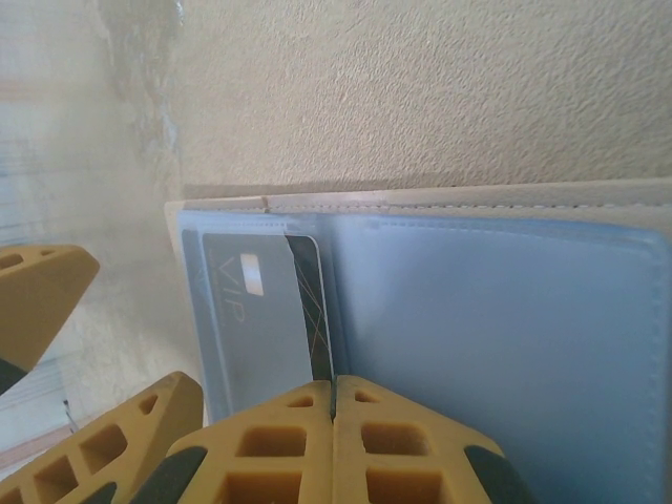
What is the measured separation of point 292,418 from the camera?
0.072m

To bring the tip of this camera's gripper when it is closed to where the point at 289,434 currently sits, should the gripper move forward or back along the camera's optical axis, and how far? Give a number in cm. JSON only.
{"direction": "back", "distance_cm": 2.2}

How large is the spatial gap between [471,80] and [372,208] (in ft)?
0.106

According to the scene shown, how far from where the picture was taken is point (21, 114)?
1.239 feet

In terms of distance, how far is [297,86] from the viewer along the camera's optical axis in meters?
0.099

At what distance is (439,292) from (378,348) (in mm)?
24

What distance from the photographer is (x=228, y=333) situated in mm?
147

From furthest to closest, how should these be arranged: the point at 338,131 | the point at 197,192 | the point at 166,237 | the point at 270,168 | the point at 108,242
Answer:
the point at 108,242
the point at 166,237
the point at 197,192
the point at 270,168
the point at 338,131

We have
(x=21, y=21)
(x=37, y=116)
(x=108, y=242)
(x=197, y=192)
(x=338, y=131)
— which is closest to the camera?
(x=338, y=131)

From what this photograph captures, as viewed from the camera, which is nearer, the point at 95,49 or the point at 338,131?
the point at 338,131

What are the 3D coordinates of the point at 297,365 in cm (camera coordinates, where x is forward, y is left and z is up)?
(11.9, 1.0, -3.3)

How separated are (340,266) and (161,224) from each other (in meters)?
0.114

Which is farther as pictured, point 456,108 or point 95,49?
point 95,49

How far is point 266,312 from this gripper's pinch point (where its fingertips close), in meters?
0.041

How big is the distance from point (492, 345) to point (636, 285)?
0.026 metres

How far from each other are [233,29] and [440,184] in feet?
0.252

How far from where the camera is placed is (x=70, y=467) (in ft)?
0.347

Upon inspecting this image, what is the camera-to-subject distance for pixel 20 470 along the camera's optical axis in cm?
10.3

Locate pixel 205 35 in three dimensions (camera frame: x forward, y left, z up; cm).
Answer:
(12.4, 3.9, 6.5)

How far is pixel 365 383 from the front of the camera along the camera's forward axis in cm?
8.6

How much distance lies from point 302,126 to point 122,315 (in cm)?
22.2

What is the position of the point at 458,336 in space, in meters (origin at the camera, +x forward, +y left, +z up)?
(0.079, -0.024, -0.017)

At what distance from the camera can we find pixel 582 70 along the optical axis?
0.056 metres

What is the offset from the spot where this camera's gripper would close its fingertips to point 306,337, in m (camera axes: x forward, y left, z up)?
(0.019, 0.008, 0.010)

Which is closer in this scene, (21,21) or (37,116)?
(21,21)

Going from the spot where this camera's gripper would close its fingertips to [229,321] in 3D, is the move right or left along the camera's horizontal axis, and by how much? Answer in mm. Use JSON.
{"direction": "left", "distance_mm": 37}

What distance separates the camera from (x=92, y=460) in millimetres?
108
